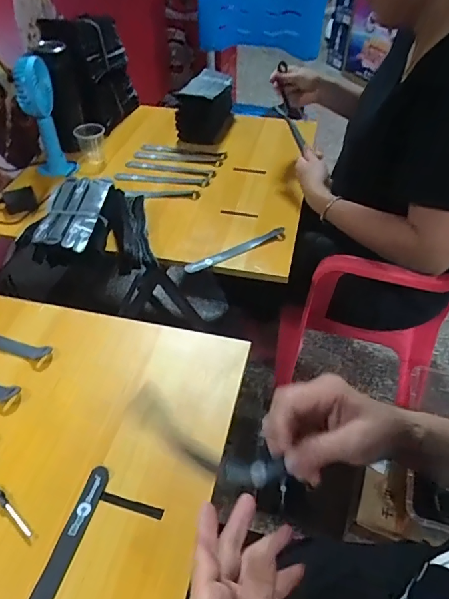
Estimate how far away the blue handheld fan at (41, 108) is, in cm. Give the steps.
Edge pixels: (24, 54), (61, 177)
True size: about 25.6 cm
Size in the image = sqrt((61 - 24)^2 + (177 - 54)^2) = 128 px
Focal length: about 450 px
Depth = focal length * true size / size in the image = 450 * 25.6 / 128 = 90.0 cm
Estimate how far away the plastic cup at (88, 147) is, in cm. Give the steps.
Edge pixels: (92, 123), (92, 165)
True size: about 9.3 cm
Size in the image = 165 - 123 = 42 px
Depth = focal length * true size / size in the image = 450 * 9.3 / 42 = 99.6 cm
